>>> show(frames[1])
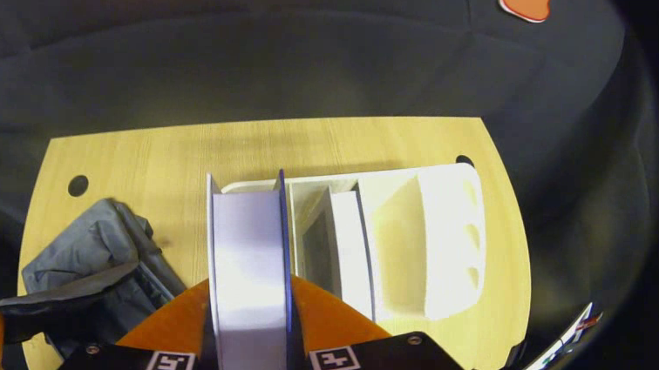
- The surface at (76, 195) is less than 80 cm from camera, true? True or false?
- true
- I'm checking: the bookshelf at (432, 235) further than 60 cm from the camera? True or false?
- false
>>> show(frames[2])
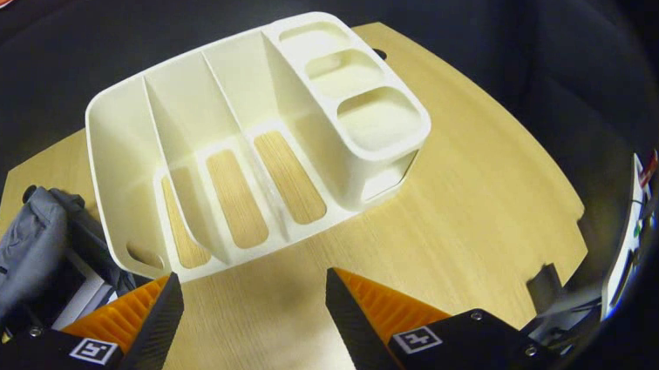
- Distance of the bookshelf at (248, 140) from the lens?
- approx. 41.2 cm
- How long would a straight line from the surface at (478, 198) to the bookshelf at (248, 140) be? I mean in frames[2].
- approx. 36.1 cm
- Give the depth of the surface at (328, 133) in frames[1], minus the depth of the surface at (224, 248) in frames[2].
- 25.1 cm
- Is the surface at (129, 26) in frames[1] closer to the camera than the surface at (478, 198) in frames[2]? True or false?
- true
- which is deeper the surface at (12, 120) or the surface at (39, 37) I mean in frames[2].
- the surface at (12, 120)
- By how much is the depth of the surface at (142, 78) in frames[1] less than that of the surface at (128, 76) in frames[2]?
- 8.3 cm
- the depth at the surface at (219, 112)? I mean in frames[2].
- approx. 36.3 cm
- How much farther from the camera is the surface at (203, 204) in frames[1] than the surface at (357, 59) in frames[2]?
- 17.3 cm
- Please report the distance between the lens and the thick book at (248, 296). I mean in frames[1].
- approx. 11.0 cm
